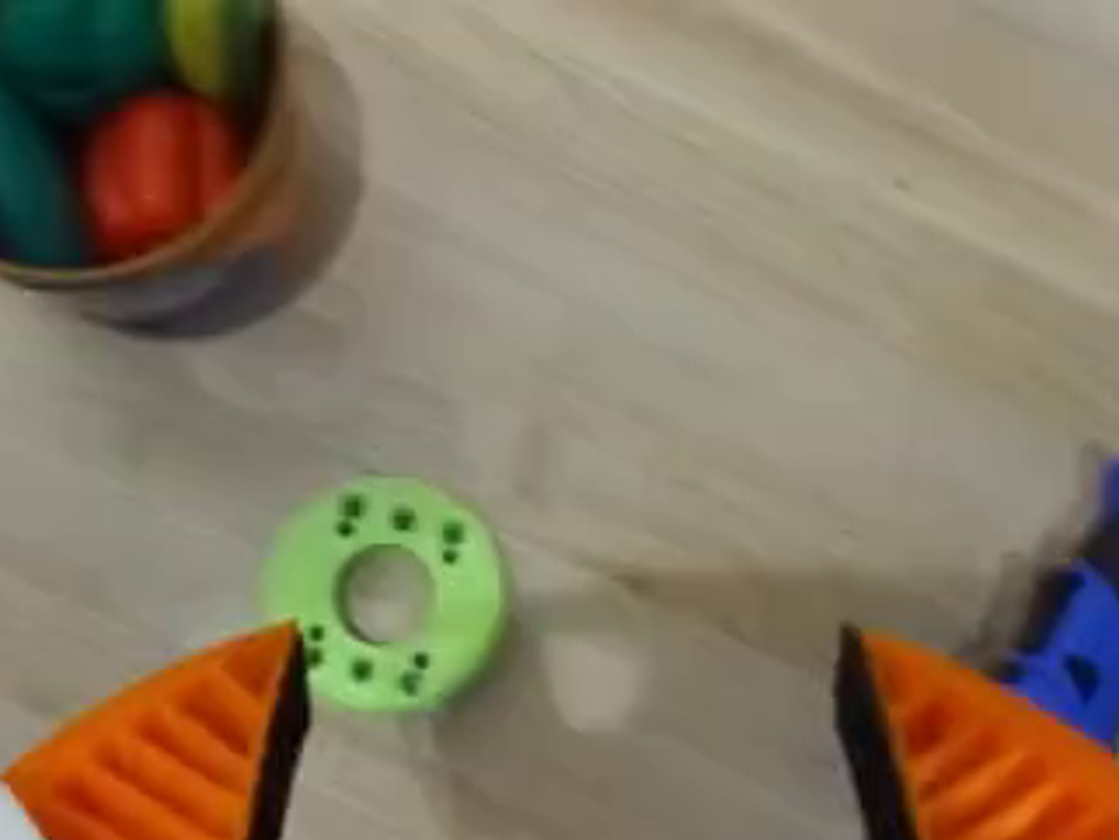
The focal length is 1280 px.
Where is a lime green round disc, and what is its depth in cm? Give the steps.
Location: (395, 677)
Edges: (331, 492), (451, 696)
Apparent span = √((451 − 331)² + (696 − 492)²) = 237 px
True span ≈ 8.8 cm
Depth = focal length × true span ÷ apparent span = 1280 × 8.8 ÷ 237 = 47.5 cm
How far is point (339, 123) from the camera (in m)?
0.500
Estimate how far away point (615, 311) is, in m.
0.502
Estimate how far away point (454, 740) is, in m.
0.493
